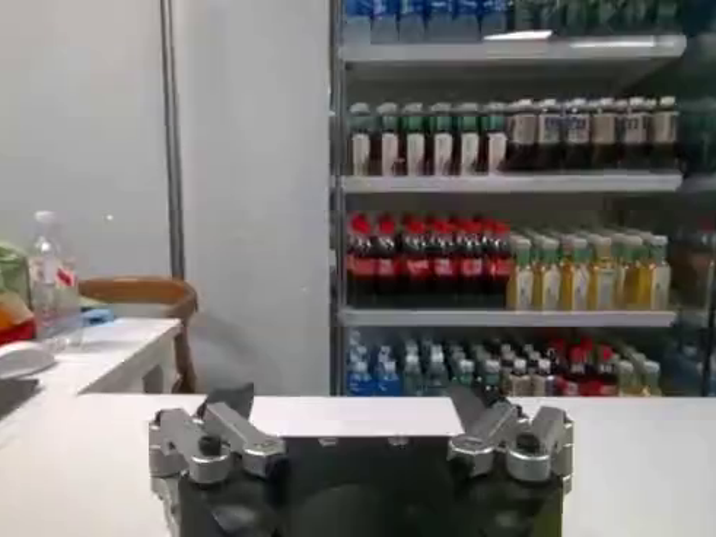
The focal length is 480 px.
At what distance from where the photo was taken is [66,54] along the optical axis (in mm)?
1769

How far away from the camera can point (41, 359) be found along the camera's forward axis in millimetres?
672

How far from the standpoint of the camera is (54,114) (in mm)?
1796

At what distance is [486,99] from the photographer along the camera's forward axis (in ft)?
5.17

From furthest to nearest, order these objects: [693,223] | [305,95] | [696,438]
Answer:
[305,95] > [693,223] > [696,438]

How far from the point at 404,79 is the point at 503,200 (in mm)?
518

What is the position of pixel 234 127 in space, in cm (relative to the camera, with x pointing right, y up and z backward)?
(-47.5, 53.7, -181.3)

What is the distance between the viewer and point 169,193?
1.83m

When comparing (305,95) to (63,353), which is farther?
(305,95)

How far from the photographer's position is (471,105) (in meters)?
1.31

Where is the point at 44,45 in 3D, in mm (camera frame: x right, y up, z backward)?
(-1204, 854, -1763)

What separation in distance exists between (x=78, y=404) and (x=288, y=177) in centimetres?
138.3

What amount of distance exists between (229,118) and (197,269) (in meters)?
0.60

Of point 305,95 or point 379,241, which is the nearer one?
point 379,241

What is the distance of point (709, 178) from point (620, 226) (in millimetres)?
368

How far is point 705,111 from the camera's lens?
4.090 ft

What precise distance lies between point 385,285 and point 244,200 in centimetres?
78.8

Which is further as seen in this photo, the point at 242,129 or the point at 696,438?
the point at 242,129

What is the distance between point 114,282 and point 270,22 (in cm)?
109.9

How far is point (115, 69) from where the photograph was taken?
70.09 inches

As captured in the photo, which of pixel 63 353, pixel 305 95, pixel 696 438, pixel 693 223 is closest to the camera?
pixel 696 438

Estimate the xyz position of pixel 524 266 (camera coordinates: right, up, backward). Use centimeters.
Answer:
(44.5, 0.5, -133.0)

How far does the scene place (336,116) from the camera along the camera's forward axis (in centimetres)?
115.3
